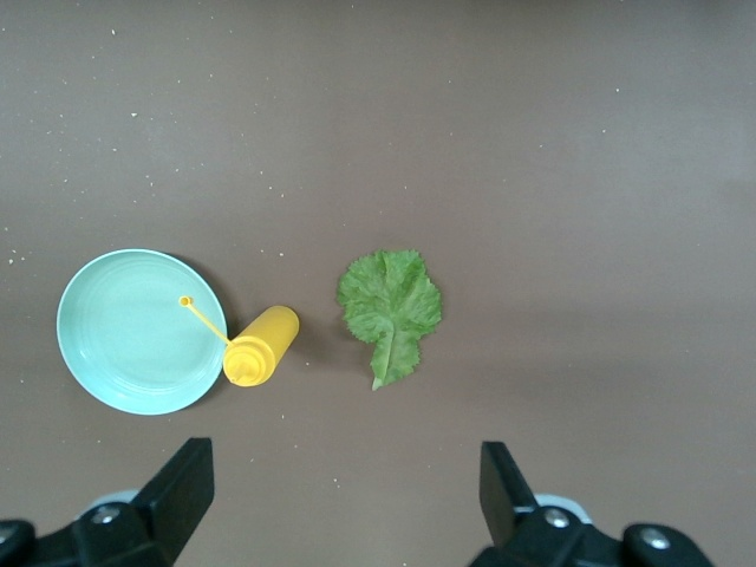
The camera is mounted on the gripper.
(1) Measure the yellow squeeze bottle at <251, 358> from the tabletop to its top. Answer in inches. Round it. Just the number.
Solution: 6
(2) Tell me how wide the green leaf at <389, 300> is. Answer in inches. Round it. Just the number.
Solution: 4
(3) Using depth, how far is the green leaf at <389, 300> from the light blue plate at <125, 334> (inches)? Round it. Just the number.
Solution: 13
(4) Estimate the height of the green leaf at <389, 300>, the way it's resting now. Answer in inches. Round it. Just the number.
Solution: 1
